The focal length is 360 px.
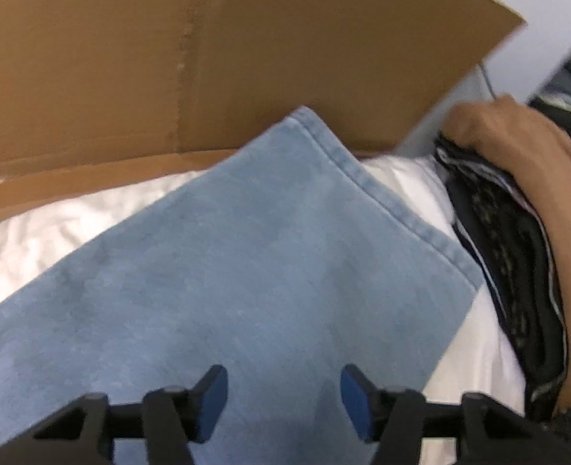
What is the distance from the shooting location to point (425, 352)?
8.58 inches

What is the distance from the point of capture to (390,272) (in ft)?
0.79

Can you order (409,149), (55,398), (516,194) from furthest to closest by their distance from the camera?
(409,149) → (516,194) → (55,398)

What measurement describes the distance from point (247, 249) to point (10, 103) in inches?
7.53

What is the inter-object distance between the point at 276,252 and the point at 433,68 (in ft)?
0.65

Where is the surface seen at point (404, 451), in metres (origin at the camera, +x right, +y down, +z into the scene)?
(0.025, 0.044, 0.061)

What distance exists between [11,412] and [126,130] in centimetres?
20.3

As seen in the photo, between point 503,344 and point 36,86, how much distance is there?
415 millimetres

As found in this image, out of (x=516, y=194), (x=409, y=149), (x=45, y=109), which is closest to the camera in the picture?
(x=45, y=109)

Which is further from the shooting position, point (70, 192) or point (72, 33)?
point (70, 192)

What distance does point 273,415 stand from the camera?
0.17 m

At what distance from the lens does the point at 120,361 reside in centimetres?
16.2

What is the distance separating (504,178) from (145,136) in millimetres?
282

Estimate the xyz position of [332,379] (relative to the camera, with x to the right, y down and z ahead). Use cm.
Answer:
(2.7, 8.4, 19.3)

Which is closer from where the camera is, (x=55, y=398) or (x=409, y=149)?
(x=55, y=398)

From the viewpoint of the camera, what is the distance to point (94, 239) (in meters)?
0.19

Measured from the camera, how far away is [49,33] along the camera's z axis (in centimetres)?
14.7

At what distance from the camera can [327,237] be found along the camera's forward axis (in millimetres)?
248

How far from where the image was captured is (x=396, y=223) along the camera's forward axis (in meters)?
0.26

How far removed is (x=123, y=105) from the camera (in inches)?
8.69

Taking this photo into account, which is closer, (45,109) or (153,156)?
(45,109)

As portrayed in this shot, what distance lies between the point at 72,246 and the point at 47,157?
0.09m

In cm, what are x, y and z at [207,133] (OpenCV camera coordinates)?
(-6.3, -8.1, 27.9)
